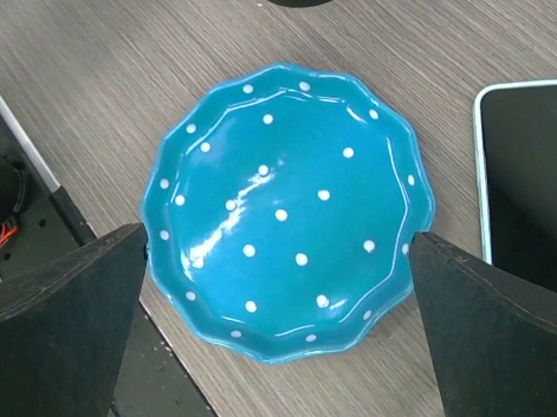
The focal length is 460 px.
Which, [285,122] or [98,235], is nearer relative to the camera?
[285,122]

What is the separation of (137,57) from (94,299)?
31.1 centimetres

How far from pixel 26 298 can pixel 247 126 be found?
25.6 centimetres

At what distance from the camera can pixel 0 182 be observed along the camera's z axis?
0.345 metres

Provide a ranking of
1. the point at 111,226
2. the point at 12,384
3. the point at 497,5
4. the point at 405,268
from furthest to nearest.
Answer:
the point at 111,226
the point at 497,5
the point at 405,268
the point at 12,384

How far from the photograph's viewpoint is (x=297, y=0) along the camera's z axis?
1.117 feet

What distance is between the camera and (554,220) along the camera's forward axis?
0.274 metres

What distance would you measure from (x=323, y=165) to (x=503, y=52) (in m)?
0.143

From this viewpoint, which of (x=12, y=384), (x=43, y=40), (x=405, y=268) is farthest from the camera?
(x=43, y=40)

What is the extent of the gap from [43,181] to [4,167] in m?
0.033

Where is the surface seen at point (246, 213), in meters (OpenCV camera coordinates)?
(-0.022, 0.003, 0.324)

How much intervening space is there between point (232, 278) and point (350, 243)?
0.084m

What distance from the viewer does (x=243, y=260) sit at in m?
0.320

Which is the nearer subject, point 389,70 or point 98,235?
point 389,70

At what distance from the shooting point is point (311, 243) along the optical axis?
1.014 feet

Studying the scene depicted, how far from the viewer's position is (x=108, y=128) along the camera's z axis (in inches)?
14.71

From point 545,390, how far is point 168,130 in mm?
325

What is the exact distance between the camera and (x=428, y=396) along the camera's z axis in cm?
28.7

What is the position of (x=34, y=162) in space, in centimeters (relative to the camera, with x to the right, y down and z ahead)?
(-20.4, -3.9, 38.7)

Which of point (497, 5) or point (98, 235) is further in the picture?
point (98, 235)

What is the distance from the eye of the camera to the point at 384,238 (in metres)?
0.297

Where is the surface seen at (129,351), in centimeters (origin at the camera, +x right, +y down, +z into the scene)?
(-10.8, 10.3, 34.0)

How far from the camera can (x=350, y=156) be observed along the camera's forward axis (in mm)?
310
